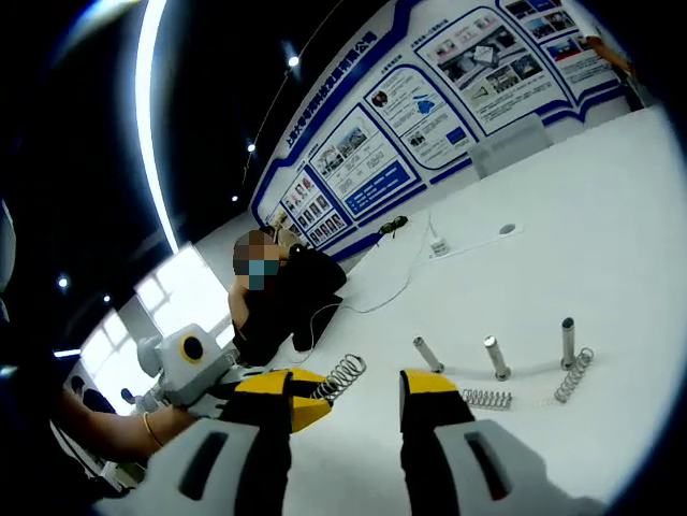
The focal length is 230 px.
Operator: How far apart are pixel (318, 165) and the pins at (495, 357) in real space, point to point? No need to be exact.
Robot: 3.1 metres
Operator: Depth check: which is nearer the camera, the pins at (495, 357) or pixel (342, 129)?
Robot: the pins at (495, 357)
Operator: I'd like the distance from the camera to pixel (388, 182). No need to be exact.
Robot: 2.4 metres
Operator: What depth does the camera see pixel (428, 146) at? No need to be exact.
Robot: 1.9 metres
